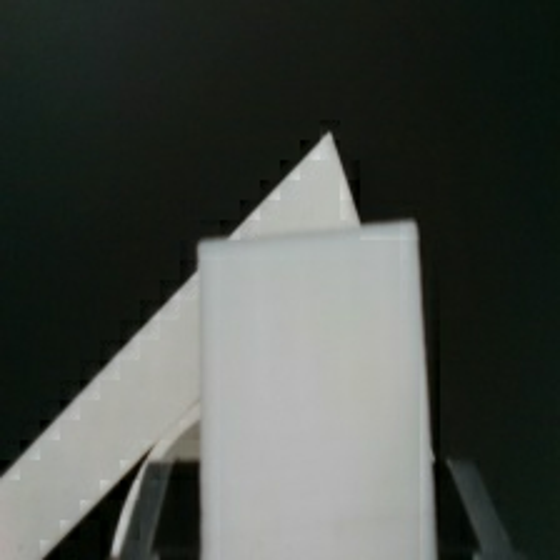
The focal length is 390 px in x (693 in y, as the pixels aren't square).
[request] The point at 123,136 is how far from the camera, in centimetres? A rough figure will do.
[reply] Depth: 15 centimetres.
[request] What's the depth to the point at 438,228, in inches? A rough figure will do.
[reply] 6 inches.
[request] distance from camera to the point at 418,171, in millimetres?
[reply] It's 149 millimetres away.
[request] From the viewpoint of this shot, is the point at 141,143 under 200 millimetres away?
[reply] yes
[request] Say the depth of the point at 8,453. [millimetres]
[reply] Around 160 millimetres.
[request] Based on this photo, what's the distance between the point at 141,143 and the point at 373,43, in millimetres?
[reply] Looks like 89 millimetres.
